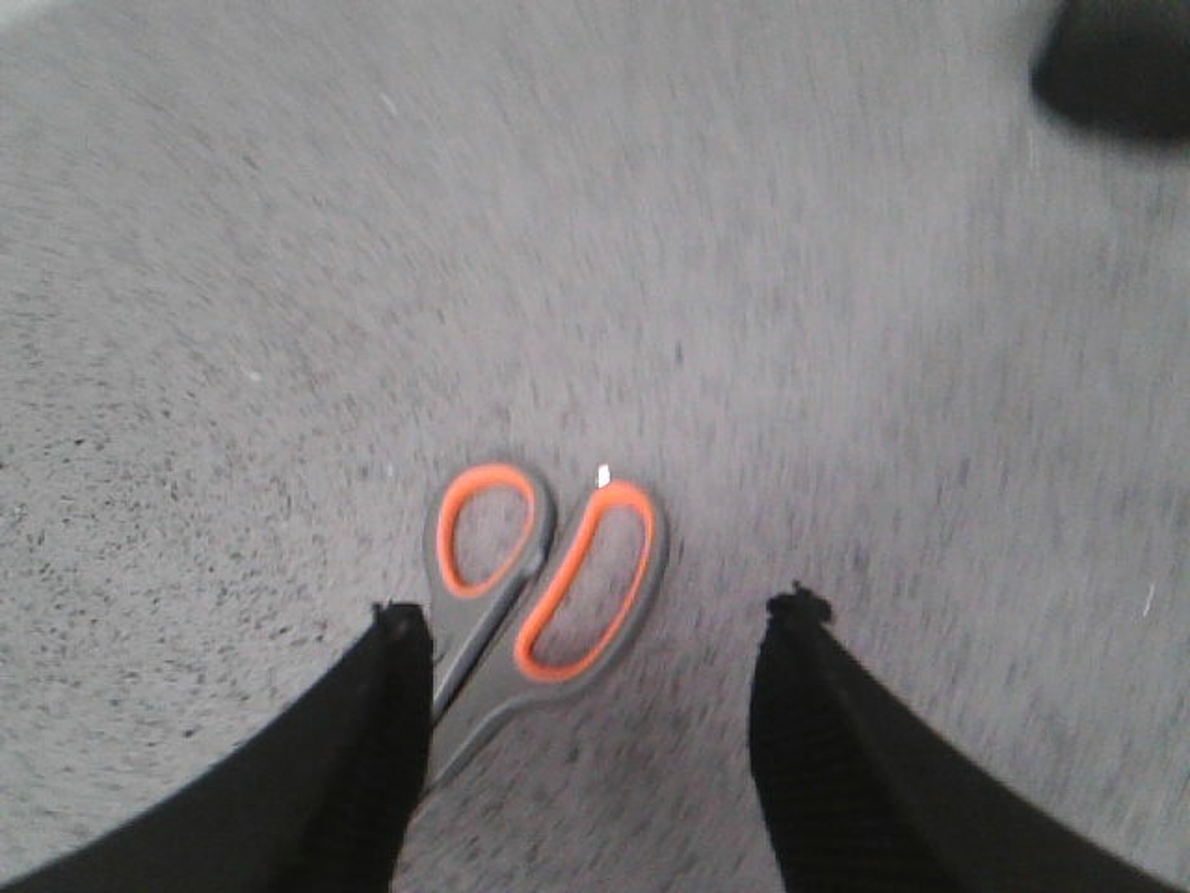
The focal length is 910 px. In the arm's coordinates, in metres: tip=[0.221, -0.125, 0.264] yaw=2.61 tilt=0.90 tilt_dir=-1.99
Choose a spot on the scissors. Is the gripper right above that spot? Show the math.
Scissors: at (489, 674)
Where the gripper would land: (650, 828)
Error right in the image ≈ -0.046 m
Error up in the image ≈ 0.038 m
Image right, in the arm's axes = (cos(yaw), sin(yaw)) = (cos(2.61), sin(2.61)) = (-0.862, 0.507)
Image up, in the arm's axes = (-sin(yaw), cos(yaw)) = (-0.507, -0.862)
Move = error right × image right + error up × image up = -0.046 × (-0.862, 0.507) + 0.038 × (-0.507, -0.862) = (0.020, -0.056) m
Target = tip + move = (0.221, -0.125) + (0.020, -0.056) = (0.241, -0.181) m
Distance to move = √(0.020² + (-0.056)²) = 0.059 m
Lined up (within 0.02 m)? 0.059 ≥ 0.02, so no
